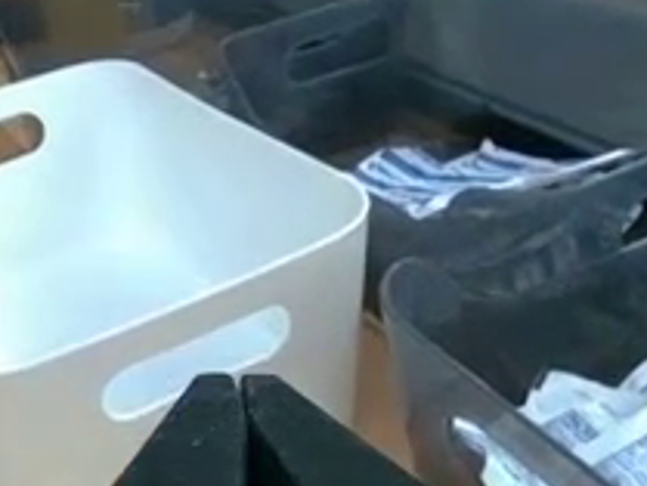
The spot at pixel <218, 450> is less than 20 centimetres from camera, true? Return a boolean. true
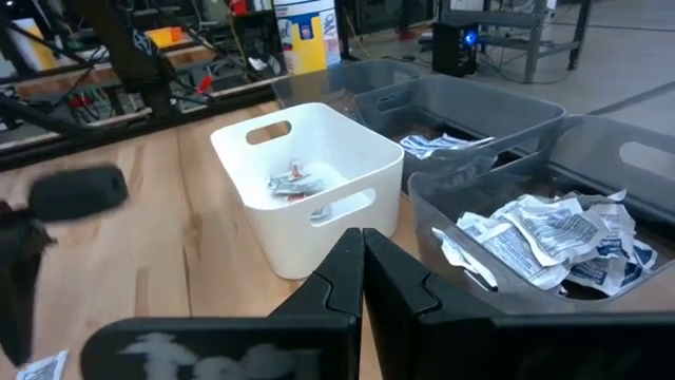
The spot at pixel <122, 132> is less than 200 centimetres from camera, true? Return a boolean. true
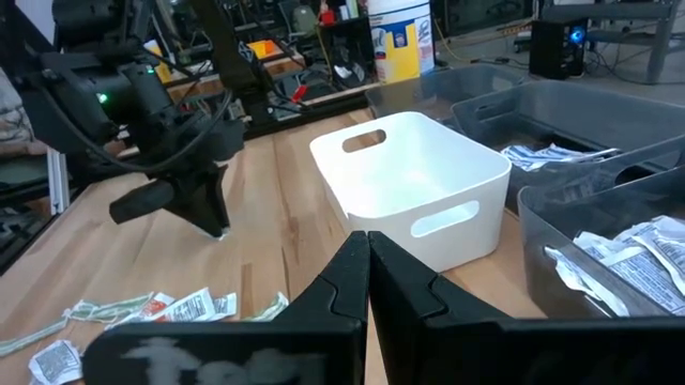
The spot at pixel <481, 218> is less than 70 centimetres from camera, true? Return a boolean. true
